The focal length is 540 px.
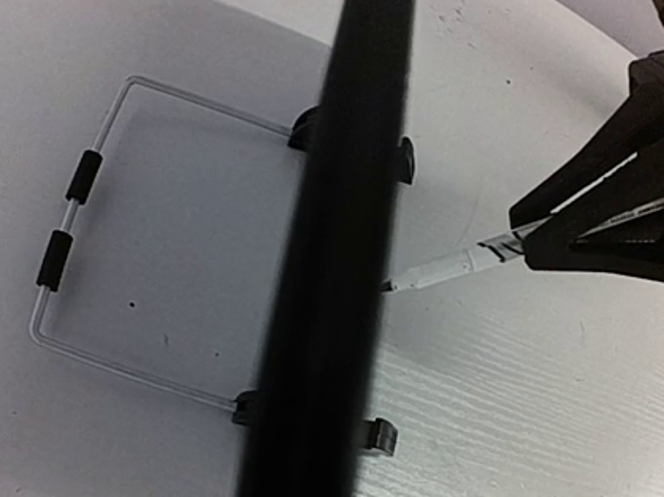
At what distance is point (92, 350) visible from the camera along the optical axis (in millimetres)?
226

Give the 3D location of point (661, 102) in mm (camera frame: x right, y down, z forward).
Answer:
(118, -54, 165)

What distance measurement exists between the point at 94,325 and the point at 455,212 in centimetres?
21.5

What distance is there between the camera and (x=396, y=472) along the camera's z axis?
0.243 m

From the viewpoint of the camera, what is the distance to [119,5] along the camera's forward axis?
1.055ft

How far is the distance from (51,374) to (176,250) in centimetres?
8.6

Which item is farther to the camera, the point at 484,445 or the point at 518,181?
the point at 518,181

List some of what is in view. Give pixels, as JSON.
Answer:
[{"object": "wire stand", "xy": [86, 178]}, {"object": "dark bar", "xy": [332, 315]}]

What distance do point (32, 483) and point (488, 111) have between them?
36.7 centimetres

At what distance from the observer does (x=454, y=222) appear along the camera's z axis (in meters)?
0.320

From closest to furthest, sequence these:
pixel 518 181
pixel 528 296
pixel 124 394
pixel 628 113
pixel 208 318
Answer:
pixel 628 113
pixel 124 394
pixel 208 318
pixel 528 296
pixel 518 181

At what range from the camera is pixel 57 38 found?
29.6 cm

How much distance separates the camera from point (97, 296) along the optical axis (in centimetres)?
23.7

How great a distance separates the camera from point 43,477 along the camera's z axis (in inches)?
7.65

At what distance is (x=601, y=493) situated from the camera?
0.271 m

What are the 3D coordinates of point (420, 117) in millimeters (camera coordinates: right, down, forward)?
(59, -88, 352)

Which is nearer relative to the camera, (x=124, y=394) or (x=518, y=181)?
(x=124, y=394)

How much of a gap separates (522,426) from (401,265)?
113mm
